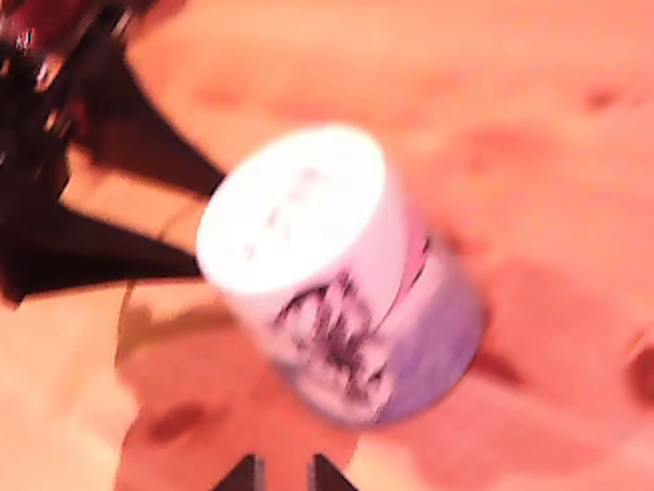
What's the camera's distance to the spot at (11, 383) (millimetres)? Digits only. 448
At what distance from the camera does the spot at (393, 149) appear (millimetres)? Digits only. 440
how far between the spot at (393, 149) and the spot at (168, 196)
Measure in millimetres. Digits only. 131
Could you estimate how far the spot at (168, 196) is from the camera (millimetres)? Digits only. 494
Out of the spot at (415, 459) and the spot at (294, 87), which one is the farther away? spot at (294, 87)
